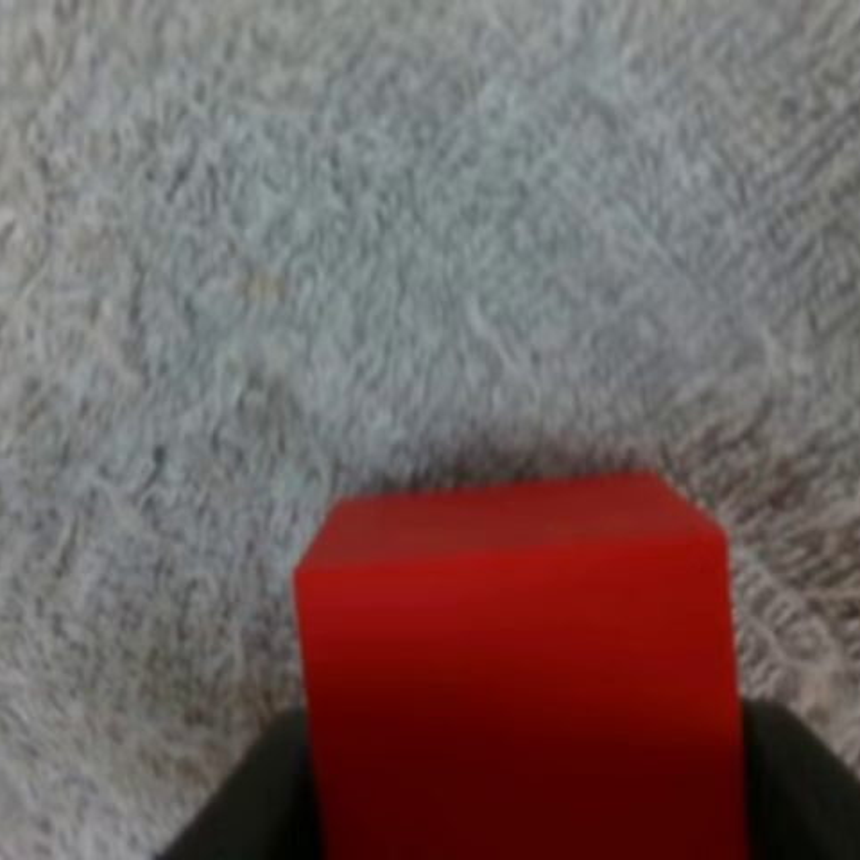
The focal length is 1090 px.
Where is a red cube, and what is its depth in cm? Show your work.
Location: (520, 665)
Edge pixels: (307, 695), (736, 663)
Apparent size = √((736 - 307)² + (695 - 663)²) = 430 px
Real size ≈ 3.8 cm
Depth = focal length · real size / apparent size = 1090 · 3.8 / 430 = 9.6 cm
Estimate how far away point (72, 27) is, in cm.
14.2
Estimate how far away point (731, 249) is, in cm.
13.8
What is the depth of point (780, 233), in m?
0.137
